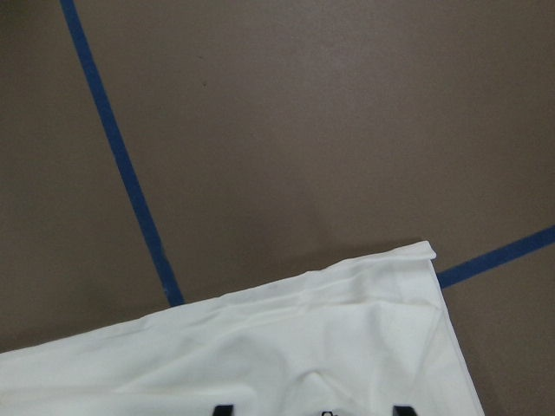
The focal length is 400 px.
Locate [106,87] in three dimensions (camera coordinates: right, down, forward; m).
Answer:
(-0.124, -0.086, 0.289)

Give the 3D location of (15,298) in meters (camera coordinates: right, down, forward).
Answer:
(-0.180, 0.063, 0.272)

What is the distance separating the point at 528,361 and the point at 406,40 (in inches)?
8.66

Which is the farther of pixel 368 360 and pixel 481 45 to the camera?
pixel 481 45

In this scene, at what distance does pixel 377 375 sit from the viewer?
0.24 m

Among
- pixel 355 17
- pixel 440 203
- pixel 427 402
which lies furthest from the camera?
pixel 355 17

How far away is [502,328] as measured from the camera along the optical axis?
0.799ft

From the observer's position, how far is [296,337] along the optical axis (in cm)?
24.0

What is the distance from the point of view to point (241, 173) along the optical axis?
272mm

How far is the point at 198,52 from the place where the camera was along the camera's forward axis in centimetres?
28.7

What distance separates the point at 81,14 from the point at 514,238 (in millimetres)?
341

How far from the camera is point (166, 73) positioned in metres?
0.29

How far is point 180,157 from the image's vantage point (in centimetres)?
27.7

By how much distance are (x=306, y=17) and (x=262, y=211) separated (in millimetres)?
141

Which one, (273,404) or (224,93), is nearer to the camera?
(273,404)

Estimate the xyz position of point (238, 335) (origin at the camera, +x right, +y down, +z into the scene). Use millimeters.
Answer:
(-24, 77, 240)

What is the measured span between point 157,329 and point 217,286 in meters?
0.04

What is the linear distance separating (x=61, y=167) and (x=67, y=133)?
2.6cm

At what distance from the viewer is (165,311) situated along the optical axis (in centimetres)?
25.5

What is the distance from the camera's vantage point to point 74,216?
0.909 feet

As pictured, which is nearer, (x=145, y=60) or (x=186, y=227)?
(x=186, y=227)

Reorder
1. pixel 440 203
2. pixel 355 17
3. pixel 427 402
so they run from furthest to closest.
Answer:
pixel 355 17 → pixel 440 203 → pixel 427 402

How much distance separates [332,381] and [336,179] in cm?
12.5
